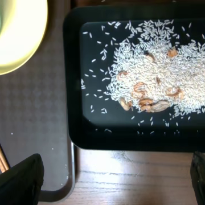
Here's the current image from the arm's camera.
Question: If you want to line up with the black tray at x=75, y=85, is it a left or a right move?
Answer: My answer: left.

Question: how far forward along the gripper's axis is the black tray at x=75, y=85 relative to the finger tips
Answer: Around 18.5 cm forward.

